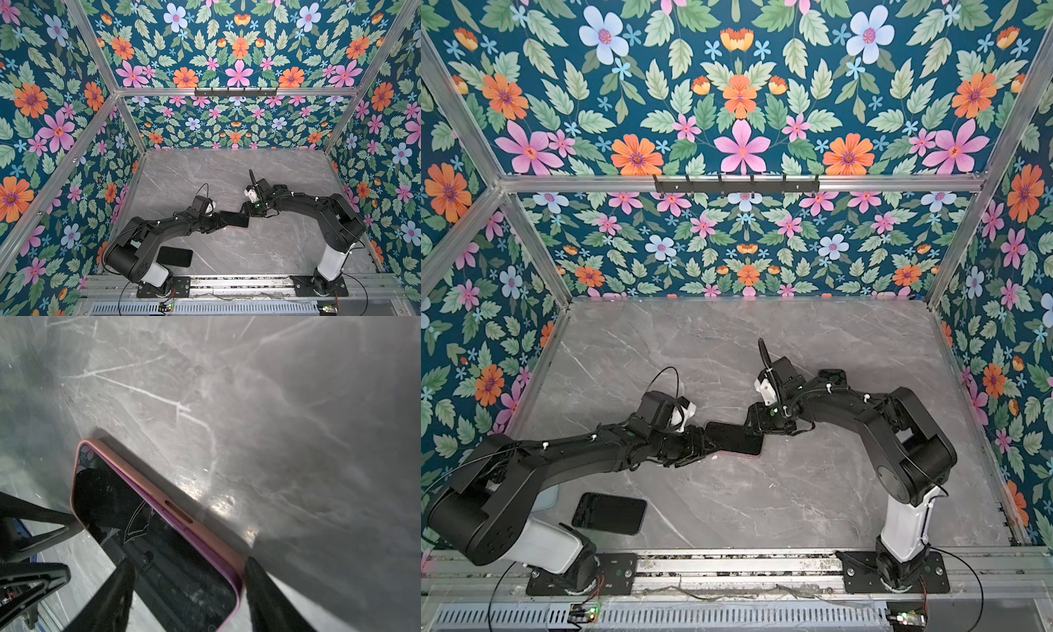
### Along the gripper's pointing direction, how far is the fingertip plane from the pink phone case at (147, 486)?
Roughly 1.5 inches

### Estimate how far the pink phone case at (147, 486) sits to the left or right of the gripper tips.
Left by 0.9 inches

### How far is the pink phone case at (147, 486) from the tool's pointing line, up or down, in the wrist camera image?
Up by 0.8 inches

